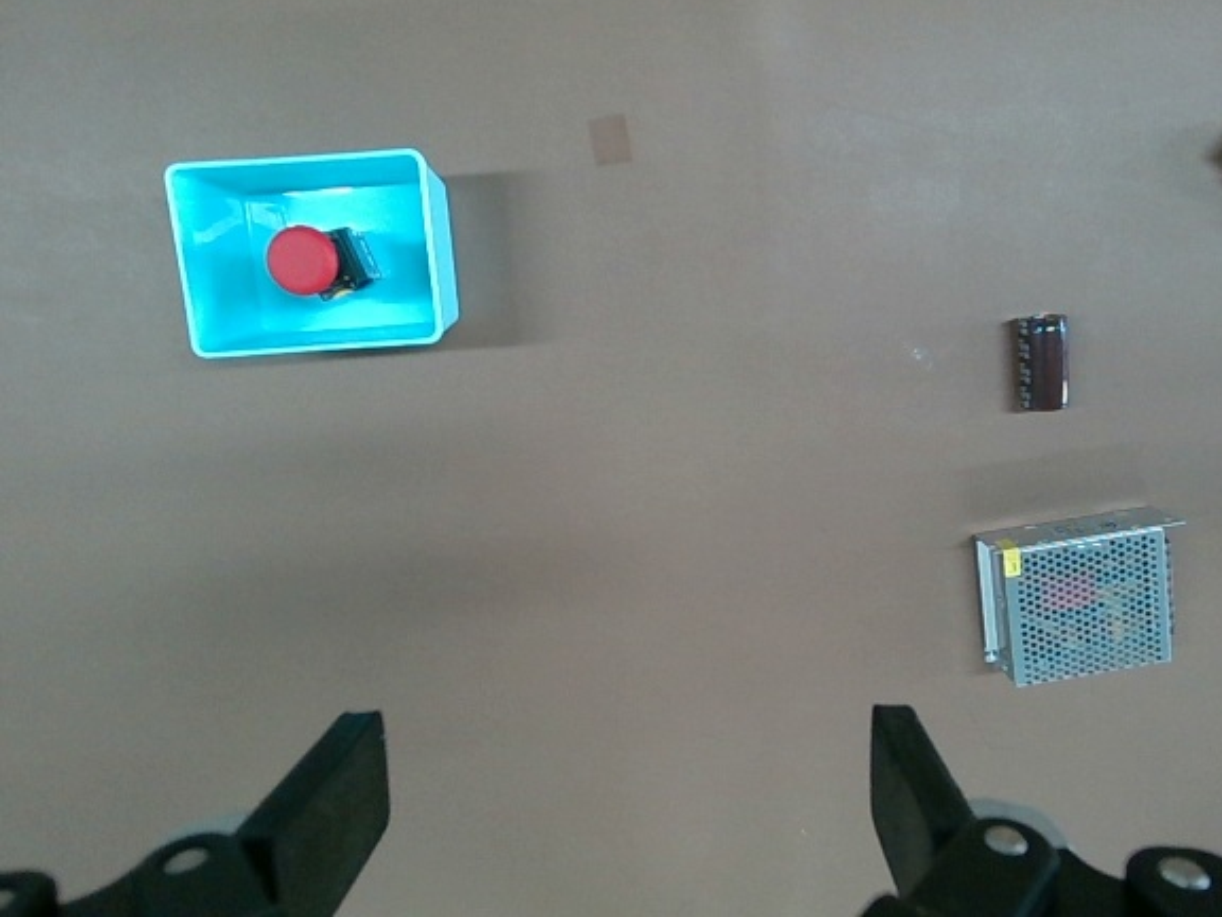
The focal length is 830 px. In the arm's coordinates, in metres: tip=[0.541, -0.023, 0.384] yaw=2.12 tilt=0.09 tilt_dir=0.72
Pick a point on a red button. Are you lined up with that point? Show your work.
Red button: at (304, 257)
Going straight down, the gripper lands at: (661, 408)
Gap right in the picture ≈ -0.195 m
Gap up in the picture ≈ 0.103 m
Picture right, in the arm's axes = (cos(yaw), sin(yaw)) = (cos(2.12), sin(2.12)) = (-0.522, 0.853)
Picture up, in the arm's axes = (-sin(yaw), cos(yaw)) = (-0.853, -0.522)
Move = gap right * picture right + gap up * picture up = -0.195 * (-0.522, 0.853) + 0.103 * (-0.853, -0.522) = (0.014, -0.220) m
Target = tip + move = (0.541, -0.023) + (0.014, -0.220) = (0.555, -0.243) m
Distance to move = sqrt(0.014^2 + (-0.220)^2) = 0.220 m
Lined up (within 0.02 m)? 0.220 >= 0.02, so no
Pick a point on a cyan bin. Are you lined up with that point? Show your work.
Cyan bin: at (438, 249)
Going straight down, the gripper lands at: (661, 408)
Gap right in the picture ≈ -0.127 m
Gap up in the picture ≈ 0.107 m
Picture right, in the arm's axes = (cos(yaw), sin(yaw)) = (cos(2.12), sin(2.12)) = (-0.522, 0.853)
Picture up, in the arm's axes = (-sin(yaw), cos(yaw)) = (-0.853, -0.522)
Move = gap right * picture right + gap up * picture up = -0.127 * (-0.522, 0.853) + 0.107 * (-0.853, -0.522) = (-0.025, -0.164) m
Target = tip + move = (0.541, -0.023) + (-0.025, -0.164) = (0.516, -0.187) m
Distance to move = sqrt((-0.025)^2 + (-0.164)^2) = 0.166 m
Lined up (within 0.02 m)? 0.166 >= 0.02, so no
